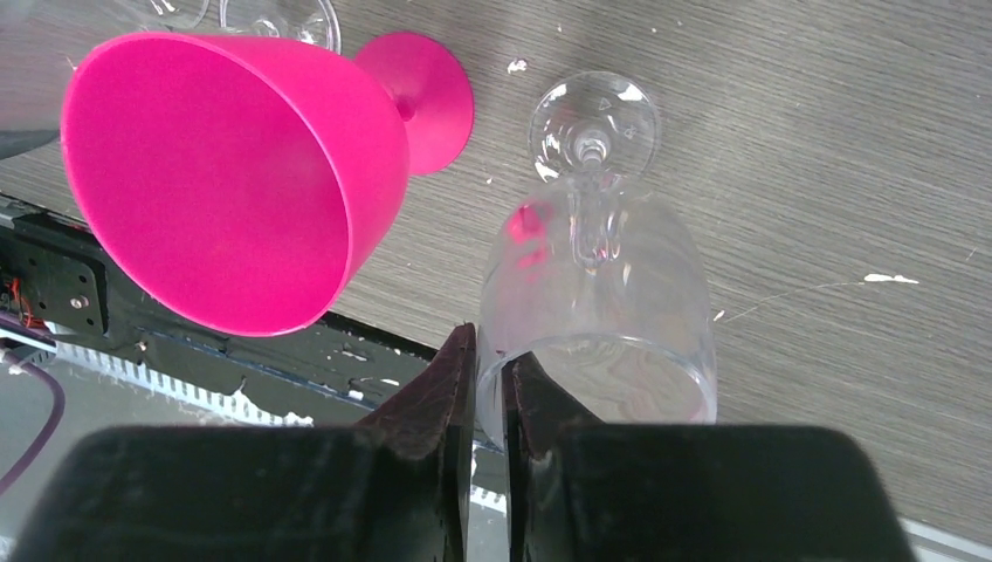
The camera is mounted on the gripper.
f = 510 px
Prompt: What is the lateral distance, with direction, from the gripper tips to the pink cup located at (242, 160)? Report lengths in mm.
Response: 90mm left

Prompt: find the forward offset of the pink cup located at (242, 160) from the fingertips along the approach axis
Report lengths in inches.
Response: About 2.6in

